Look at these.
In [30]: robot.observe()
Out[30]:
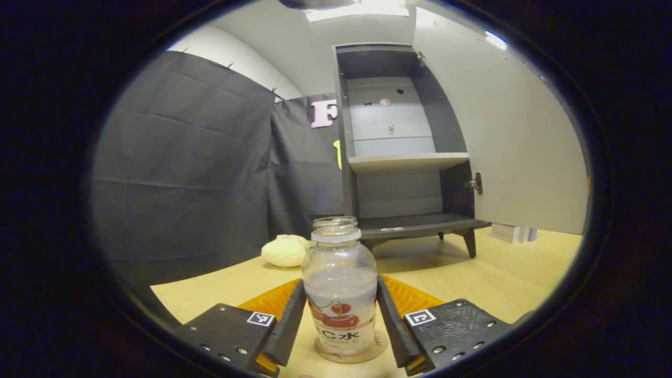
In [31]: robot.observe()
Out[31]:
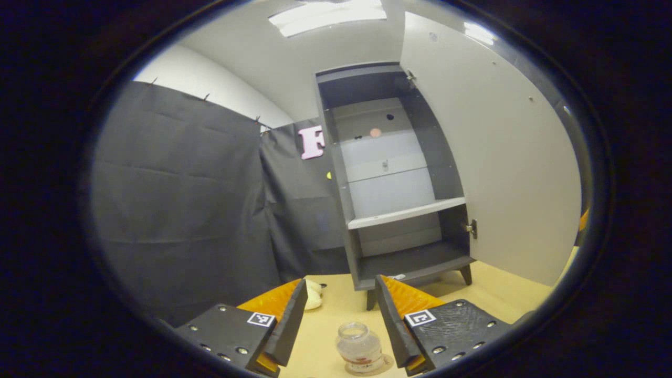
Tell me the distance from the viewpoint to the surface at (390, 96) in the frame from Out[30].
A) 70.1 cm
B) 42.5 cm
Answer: A)
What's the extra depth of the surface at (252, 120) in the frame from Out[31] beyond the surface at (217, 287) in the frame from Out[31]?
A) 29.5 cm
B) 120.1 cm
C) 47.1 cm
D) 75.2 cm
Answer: D)
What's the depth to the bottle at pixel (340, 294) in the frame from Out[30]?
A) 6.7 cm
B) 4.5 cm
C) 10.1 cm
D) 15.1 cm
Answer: C)
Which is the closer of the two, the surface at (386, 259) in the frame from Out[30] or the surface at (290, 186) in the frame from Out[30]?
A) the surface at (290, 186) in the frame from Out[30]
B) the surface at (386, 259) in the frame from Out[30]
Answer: B)
